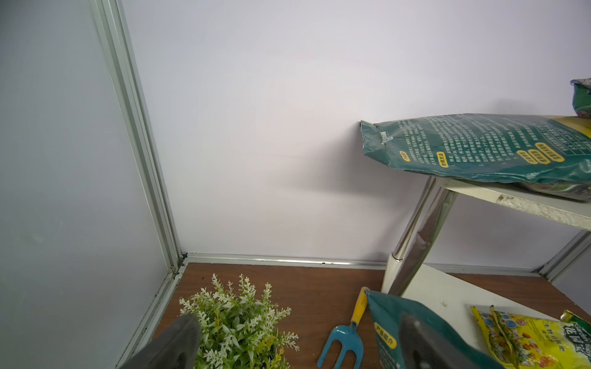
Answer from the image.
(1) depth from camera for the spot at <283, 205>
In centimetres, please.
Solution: 51.3 cm
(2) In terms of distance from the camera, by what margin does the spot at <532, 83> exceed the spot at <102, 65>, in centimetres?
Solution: 6.0 cm
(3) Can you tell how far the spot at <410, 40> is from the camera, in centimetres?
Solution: 35.1 cm
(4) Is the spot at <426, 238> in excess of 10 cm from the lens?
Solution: Yep
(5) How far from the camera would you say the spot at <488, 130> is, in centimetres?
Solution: 28.3 cm
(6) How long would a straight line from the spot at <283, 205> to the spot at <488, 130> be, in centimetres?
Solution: 38.9 cm
